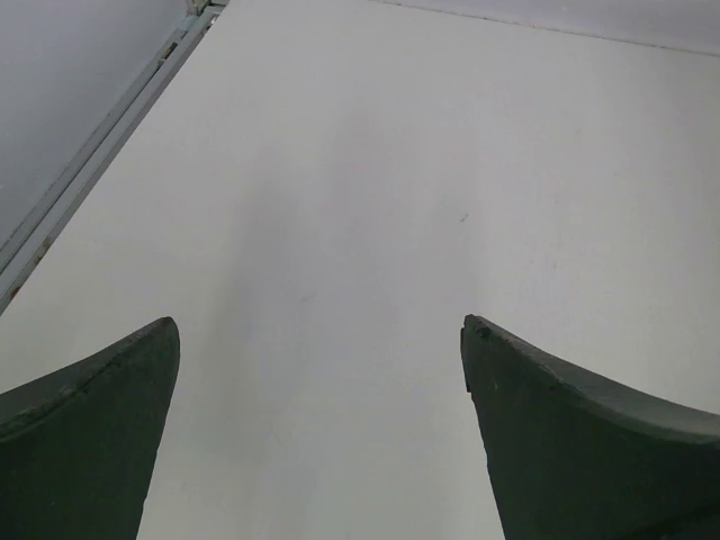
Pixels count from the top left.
pixel (190, 109)/pixel (286, 257) farther from lens: pixel (190, 109)
camera-to-pixel (714, 182) distance: 35.6 centimetres
pixel (428, 227)-pixel (452, 465) closer to camera: pixel (452, 465)
estimated depth of pixel (538, 505): 10.1 centimetres
pixel (181, 491) camera depth: 21.4 centimetres
3D dist pixel (181, 491) to pixel (538, 505): 17.1 centimetres
true distance pixel (286, 257) to pixel (190, 109): 16.0 centimetres
